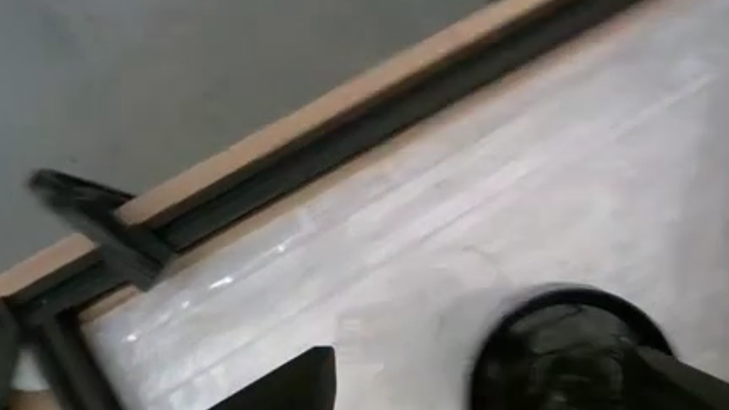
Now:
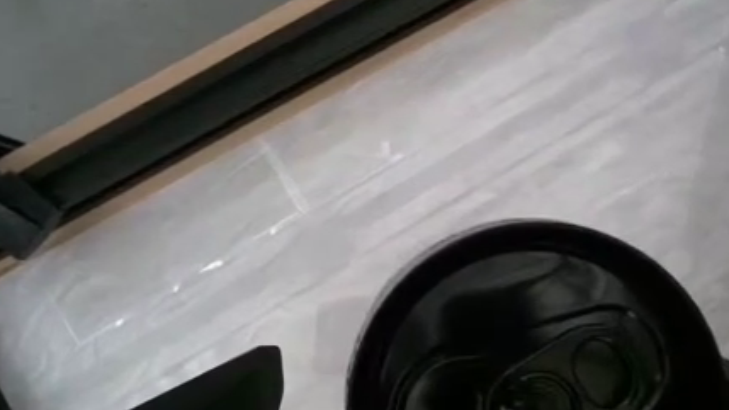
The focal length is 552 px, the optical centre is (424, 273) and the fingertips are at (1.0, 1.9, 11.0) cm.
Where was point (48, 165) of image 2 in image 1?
[166, 216]
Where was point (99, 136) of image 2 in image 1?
[209, 191]
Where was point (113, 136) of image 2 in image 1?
[220, 191]
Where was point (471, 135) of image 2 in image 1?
[493, 187]
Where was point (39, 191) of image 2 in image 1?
[159, 237]
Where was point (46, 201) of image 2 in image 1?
[164, 245]
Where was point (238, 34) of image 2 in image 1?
[301, 115]
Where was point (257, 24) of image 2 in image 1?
[314, 108]
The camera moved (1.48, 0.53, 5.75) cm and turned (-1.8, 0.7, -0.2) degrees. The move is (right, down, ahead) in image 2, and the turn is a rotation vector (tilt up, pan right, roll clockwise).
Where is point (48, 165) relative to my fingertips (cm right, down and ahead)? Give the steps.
Match in image 1: (166, 216)
Lens distortion: small
Corrected for the turn = (166, 216) rotated by (1.8, -0.7, 0.2) degrees = (157, 197)
Shift in x = 157 - 48 = 109 px
Pixels from centre = 157 - 424 = -267 px
Depth = (focal length * move right - pixels from centre * move ahead) / shift = (552 * 1.48 - (-267) * 5.75) / 109 = (816.96 - (-1535.25)) / 109 = 2352.21 / 109 = 21.6 cm
Right of the camera ~ -14.9 cm
Down from the camera ~ -4.3 cm
From the fingertips = (right, down, depth) - fingertips = (-14.9, -4.3, 21.6) - (1.0, 1.9, 11.0) = (-15.9, -6.2, 10.6) cm
If I closed now, would that point be between the fingertips? no
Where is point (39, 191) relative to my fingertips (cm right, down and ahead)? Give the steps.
Match in image 1: (159, 237)
Lens distortion: small
Corrected for the turn = (159, 237) rotated by (1.8, -0.7, 0.2) degrees = (150, 218)
Shift in x = 150 - 39 = 111 px
Pixels from centre = 150 - 424 = -274 px
Depth = (focal length * move right - pixels from centre * move ahead) / shift = (552 * 1.48 - (-274) * 5.75) / 111 = (816.96 - (-1575.5)) / 111 = 2392.46 / 111 = 21.6 cm
Right of the camera ~ -15.3 cm
Down from the camera ~ -3.3 cm
From the fingertips = (right, down, depth) - fingertips = (-15.3, -3.3, 21.6) - (1.0, 1.9, 11.0) = (-16.3, -5.2, 10.6) cm
If I closed now, would that point be between the fingertips? no
